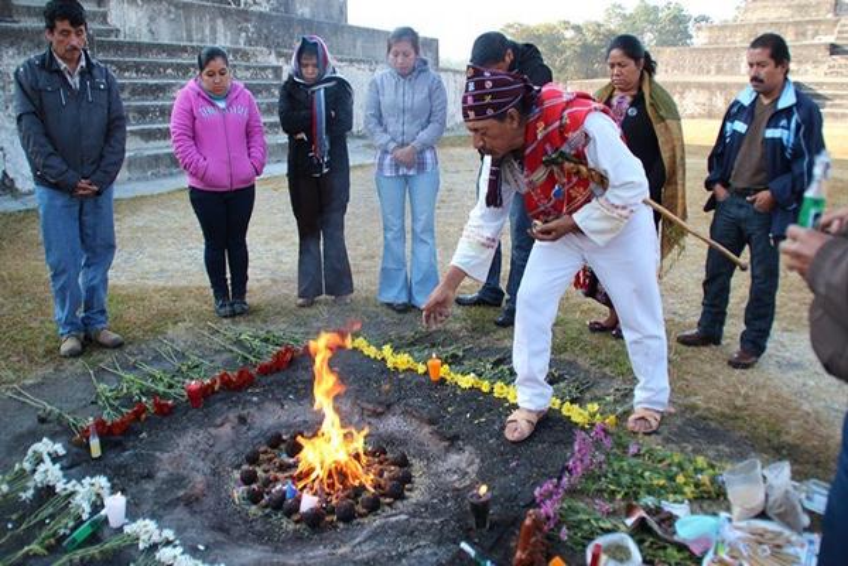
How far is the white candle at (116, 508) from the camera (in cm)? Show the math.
Edge pixels: (115, 493), (115, 528)
Physical size ≈ 15.3 cm
Size in the image = 528 - 493 = 35 px
Focal length ≈ 720 px
Depth = focal length · physical size / size in the image = 720 · 15.3 / 35 = 314.7 cm
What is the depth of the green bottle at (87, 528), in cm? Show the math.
Edge pixels: (64, 548), (105, 514)
Physical size ≈ 22.1 cm
Size in the image = √((105 - 64)² + (548 - 514)²) = 53 px
Depth = focal length · physical size / size in the image = 720 · 22.1 / 53 = 300.2 cm
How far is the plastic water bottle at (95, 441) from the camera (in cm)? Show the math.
Edge pixels: (92, 423), (96, 459)
Physical size ≈ 18.1 cm
Size in the image = √((96 - 92)² + (459 - 423)²) = 36 px
Depth = focal length · physical size / size in the image = 720 · 18.1 / 36 = 362.0 cm
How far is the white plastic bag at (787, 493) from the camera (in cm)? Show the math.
Edge pixels: (774, 462), (799, 531)
Physical size ≈ 31.5 cm
Size in the image = √((799 - 774)² + (531 - 462)²) = 73 px
Depth = focal length · physical size / size in the image = 720 · 31.5 / 73 = 310.7 cm
